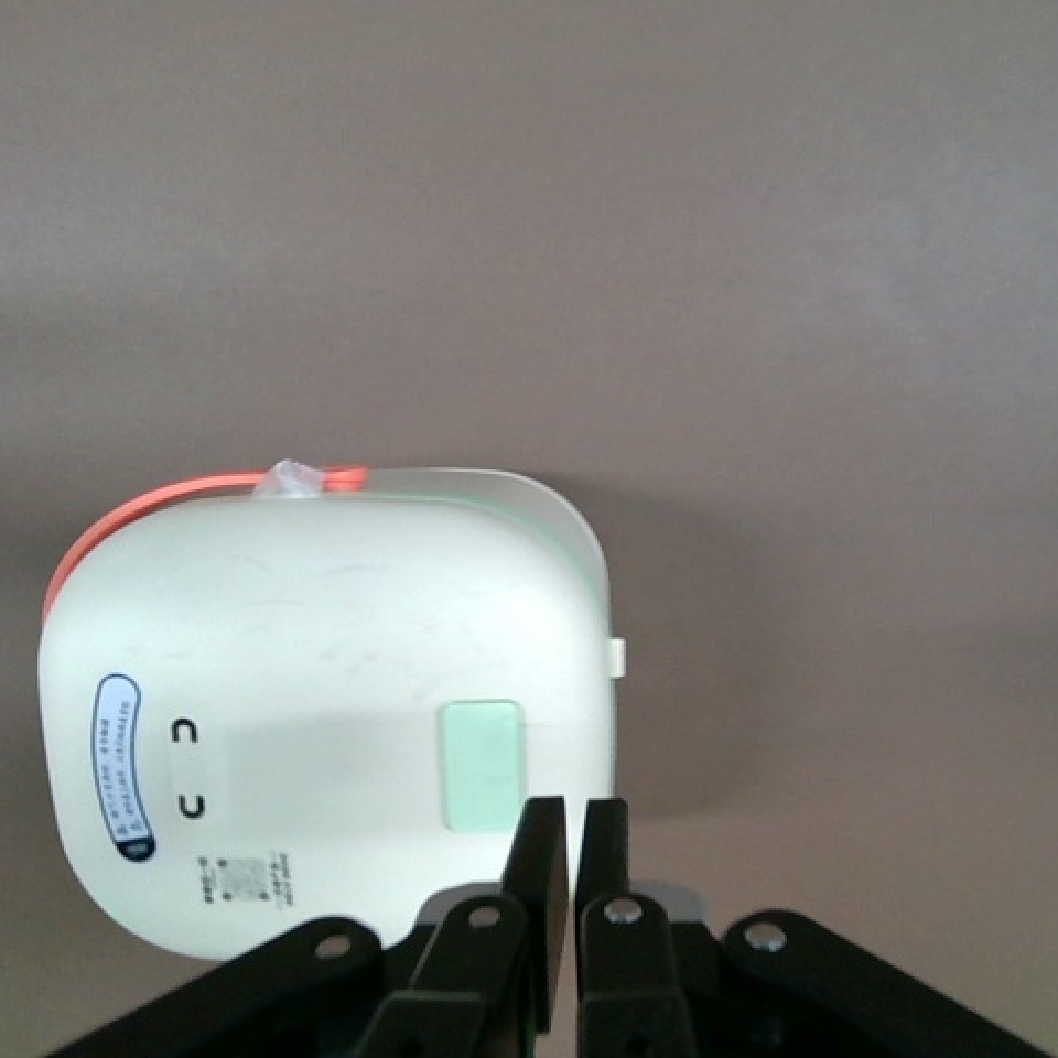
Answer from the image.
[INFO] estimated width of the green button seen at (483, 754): 24 millimeters.
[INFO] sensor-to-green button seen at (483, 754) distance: 269 millimeters.
